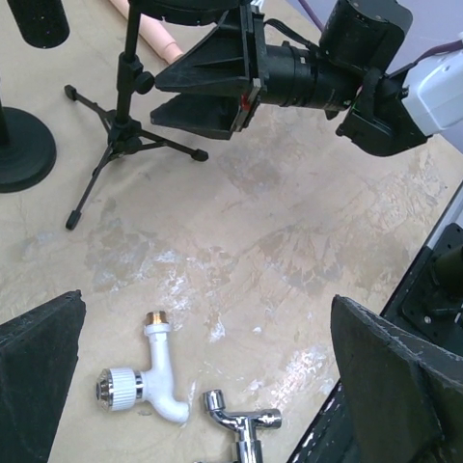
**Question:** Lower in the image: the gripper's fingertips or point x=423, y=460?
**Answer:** point x=423, y=460

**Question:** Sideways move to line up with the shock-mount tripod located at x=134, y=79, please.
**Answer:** left: 8.0 cm

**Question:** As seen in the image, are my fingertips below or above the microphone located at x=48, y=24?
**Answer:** below

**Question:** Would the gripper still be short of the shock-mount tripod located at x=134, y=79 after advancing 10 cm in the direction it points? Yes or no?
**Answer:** yes

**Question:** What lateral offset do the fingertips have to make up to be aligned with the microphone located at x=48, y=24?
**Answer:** left: 13.2 cm

